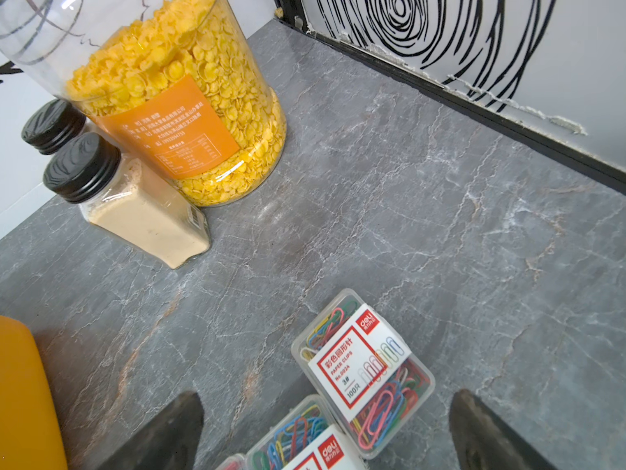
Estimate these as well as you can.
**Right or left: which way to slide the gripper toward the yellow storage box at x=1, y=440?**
left

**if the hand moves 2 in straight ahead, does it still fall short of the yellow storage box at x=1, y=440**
nope

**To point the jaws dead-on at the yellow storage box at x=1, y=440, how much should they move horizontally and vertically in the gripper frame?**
7.6 in left, 3.2 in down

